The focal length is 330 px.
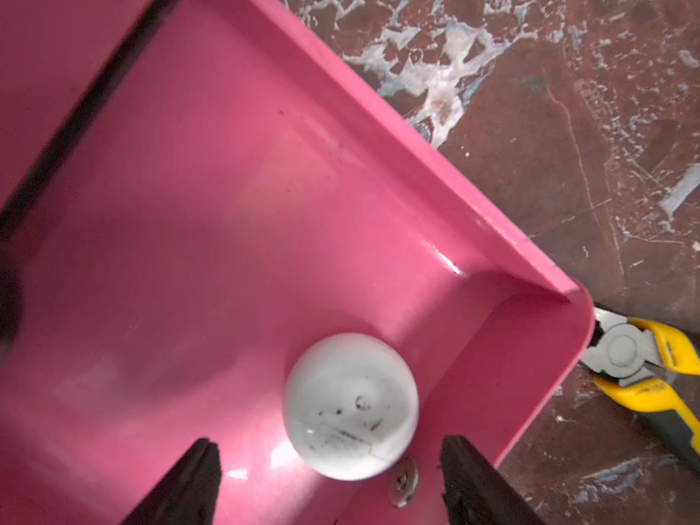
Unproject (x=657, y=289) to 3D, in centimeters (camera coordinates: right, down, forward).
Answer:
(13.8, 1.1, 15.6)

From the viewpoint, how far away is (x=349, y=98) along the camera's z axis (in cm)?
9.8

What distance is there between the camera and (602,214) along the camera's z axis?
0.15 metres

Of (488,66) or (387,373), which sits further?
(488,66)

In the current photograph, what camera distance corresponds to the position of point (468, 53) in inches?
5.56

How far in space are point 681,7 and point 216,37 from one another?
0.20 meters

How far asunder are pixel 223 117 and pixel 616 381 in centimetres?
18.3

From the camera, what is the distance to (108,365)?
0.12m

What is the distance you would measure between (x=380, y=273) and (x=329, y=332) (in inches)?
1.17

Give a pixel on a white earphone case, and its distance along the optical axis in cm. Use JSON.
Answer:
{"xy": [351, 406], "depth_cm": 11.1}

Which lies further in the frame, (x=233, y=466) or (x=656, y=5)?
(x=656, y=5)

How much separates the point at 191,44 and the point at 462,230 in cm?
11.5

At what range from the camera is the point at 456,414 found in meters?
0.12

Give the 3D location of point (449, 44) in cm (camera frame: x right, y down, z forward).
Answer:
(4.1, -8.5, 14.0)

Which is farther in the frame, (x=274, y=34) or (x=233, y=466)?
(x=233, y=466)

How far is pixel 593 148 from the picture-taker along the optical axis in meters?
0.15

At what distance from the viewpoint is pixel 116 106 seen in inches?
4.38

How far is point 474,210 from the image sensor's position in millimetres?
103
